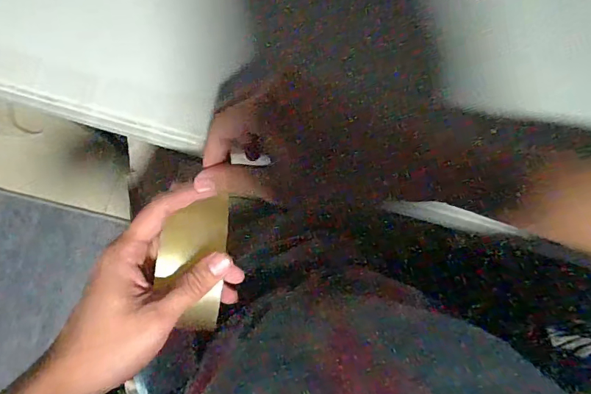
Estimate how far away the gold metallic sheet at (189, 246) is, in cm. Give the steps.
Opposite edges: (200, 199), (189, 329)
Real size ≈ 9.3 cm
Size in the image = √((200 − 189)² + (329 − 199)²) = 130 px
Focal length ≈ 410 px
Distance from the camera = focal length × real size ÷ size in the image = 410 × 9.3 ÷ 130 = 29.3 cm
